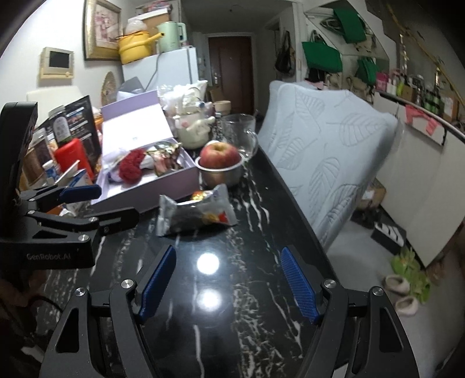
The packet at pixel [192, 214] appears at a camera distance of 25.4 centimeters.
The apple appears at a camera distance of 31.2 centimeters.
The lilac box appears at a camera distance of 53.0 centimeters.
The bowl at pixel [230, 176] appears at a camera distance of 33.1 centimeters.
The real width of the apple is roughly 7.6 centimeters.
